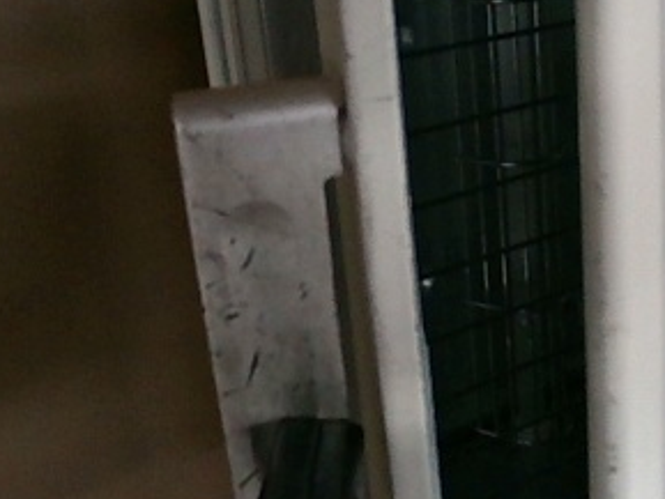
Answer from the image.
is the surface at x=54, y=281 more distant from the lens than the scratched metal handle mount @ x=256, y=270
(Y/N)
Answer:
Y.
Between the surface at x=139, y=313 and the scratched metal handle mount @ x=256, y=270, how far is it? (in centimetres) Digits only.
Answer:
19.6
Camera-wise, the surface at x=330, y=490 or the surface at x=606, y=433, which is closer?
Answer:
surface at x=330, y=490
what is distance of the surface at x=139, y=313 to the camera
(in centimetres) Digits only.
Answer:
33.6
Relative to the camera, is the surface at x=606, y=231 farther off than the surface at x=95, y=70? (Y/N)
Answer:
N.
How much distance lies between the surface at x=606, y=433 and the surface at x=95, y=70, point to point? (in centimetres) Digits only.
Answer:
21.3
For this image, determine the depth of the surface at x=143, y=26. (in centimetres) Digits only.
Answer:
30.5
